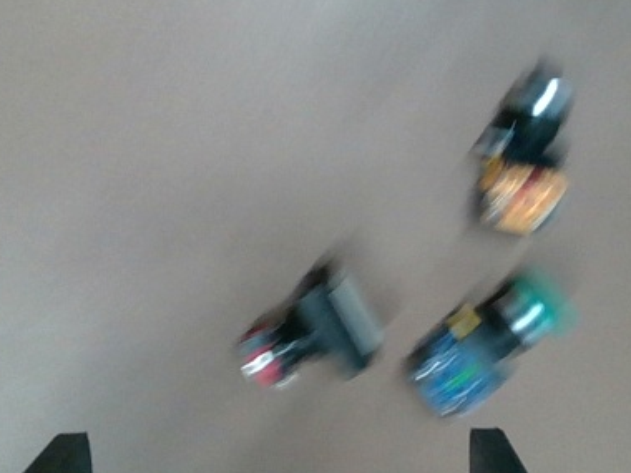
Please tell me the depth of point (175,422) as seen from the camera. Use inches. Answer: Around 13.6 in.
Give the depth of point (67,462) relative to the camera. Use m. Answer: Around 0.137 m.
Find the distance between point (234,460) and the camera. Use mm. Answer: Around 353 mm.
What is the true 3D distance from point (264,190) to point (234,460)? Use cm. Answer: Around 14.9 cm.
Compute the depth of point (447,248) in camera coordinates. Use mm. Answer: Around 336 mm.
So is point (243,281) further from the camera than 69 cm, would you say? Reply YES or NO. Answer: NO.
